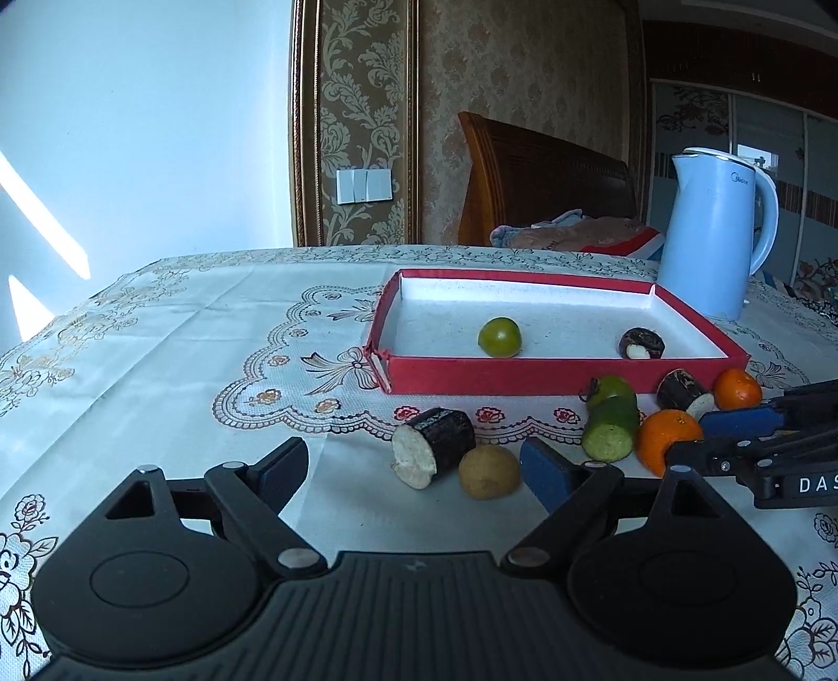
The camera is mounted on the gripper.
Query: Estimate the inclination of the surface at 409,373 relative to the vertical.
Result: 11 degrees
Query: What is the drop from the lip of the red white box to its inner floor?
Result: 1.2 inches
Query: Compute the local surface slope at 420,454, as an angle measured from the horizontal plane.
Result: 77 degrees
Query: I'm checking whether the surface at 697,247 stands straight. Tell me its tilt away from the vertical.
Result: 9 degrees
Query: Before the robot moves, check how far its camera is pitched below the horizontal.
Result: 26 degrees
